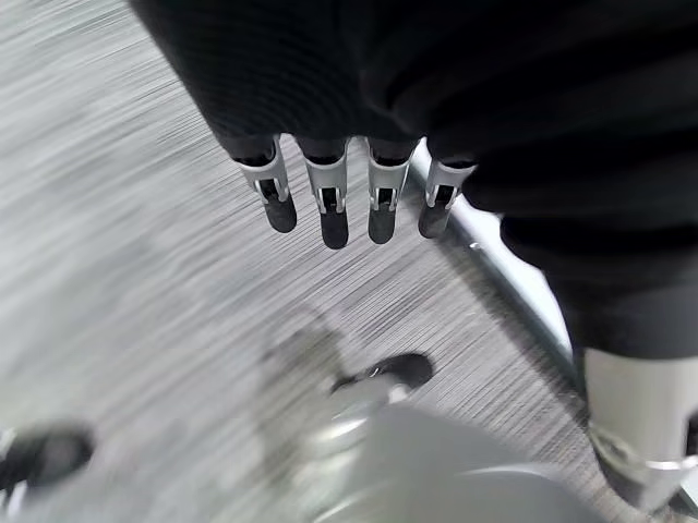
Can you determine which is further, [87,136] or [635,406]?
[87,136]

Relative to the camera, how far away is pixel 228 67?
0.067 meters

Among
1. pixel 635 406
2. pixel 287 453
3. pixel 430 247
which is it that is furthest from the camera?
pixel 430 247

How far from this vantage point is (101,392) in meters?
0.508

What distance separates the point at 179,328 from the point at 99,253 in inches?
7.01

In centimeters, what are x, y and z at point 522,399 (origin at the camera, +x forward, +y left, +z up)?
(55.9, -27.1, -19.3)

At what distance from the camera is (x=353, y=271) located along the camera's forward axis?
1.913ft

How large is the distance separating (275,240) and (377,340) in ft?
0.794

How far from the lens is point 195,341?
0.535 m

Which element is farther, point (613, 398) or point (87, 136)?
point (87, 136)

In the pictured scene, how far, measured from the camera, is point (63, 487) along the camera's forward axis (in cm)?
47.6

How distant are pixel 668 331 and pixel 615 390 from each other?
22 millimetres

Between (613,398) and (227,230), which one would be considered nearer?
(613,398)

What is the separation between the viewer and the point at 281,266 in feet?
1.875

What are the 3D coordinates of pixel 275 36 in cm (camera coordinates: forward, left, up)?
(6.1, 1.4, 4.3)

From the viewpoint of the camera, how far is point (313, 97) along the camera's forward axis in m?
0.073

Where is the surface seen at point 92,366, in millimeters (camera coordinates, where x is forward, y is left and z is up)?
(514, 397, -129)

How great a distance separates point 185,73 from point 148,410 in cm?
56.9

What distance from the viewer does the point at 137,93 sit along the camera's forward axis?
61.2 cm

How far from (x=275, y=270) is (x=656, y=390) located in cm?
53.6

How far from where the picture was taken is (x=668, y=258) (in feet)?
0.187

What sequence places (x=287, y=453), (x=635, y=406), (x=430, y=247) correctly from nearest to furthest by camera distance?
1. (x=635, y=406)
2. (x=287, y=453)
3. (x=430, y=247)

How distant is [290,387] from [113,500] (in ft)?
0.932
